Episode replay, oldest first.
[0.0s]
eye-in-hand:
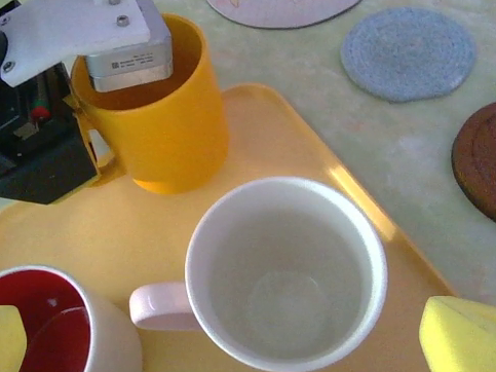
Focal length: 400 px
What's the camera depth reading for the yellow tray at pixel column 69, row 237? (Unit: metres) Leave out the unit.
0.301
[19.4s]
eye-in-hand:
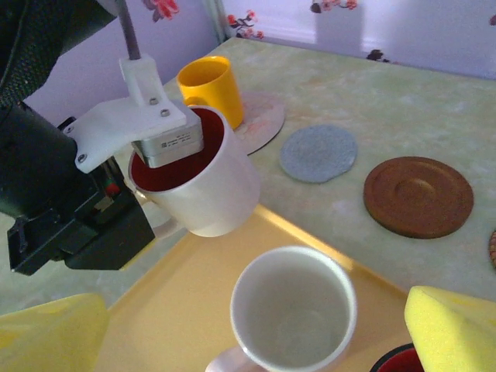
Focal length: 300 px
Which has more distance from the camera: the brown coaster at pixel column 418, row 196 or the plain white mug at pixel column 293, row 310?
brown coaster
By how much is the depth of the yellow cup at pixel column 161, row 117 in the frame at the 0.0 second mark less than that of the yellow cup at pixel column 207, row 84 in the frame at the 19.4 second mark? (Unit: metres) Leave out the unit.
0.194
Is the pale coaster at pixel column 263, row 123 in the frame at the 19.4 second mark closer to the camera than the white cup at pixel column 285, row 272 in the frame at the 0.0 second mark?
No.
